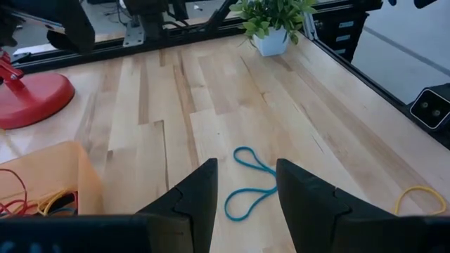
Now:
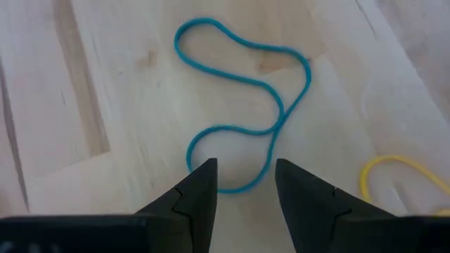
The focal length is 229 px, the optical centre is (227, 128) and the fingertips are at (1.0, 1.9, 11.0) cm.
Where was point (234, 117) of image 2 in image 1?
[252, 185]
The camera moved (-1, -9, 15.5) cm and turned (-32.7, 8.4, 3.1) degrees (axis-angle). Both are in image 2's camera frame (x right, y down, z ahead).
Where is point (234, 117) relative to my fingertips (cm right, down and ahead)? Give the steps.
Match in image 1: (252, 185)
Lens distortion: small
Corrected for the turn = (252, 185) rotated by (32.7, -8.4, -3.1) degrees = (217, 50)
Parallax in y = 50 - 117 = -67 px
Pixels from centre = 50 - 128 = -78 px
Depth = (focal length · move down - pixels from centre · move ahead) / parallax = (229 · (-9) - (-78) · 15.5) / (-67) = (-2061 - (-1209)) / (-67) = -852 / (-67) = 12.7 cm
Right of the camera = (x - centre x) · depth / focal length = (234 - 227) · 12.7 / 229 = 0.4 cm
Down from the camera = (y - centre y) · depth / focal length = (117 - 128) · 12.7 / 229 = -0.6 cm
From the fingertips = (right, down, depth) - fingertips = (0.4, -0.6, 12.7) - (1.0, 1.9, 11.0) = (-0.6, -2.5, 1.7) cm
Would closing now pinch that exact spot? no
